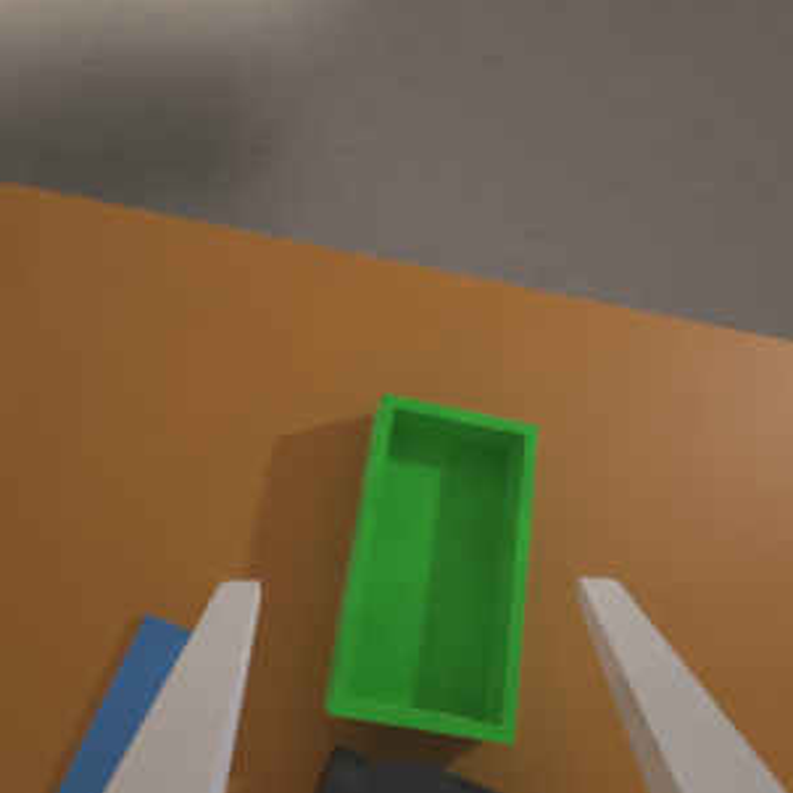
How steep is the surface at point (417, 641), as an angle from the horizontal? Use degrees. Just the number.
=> 0
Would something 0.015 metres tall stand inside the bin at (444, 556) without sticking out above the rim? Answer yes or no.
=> Yes
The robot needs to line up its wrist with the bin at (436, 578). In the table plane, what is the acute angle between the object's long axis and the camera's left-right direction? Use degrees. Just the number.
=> 81
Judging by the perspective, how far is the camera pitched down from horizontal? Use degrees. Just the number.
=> 67
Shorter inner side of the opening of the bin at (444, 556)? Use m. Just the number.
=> 0.066
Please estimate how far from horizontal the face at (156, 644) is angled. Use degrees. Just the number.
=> 0
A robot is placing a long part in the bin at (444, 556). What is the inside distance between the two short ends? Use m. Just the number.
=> 0.129
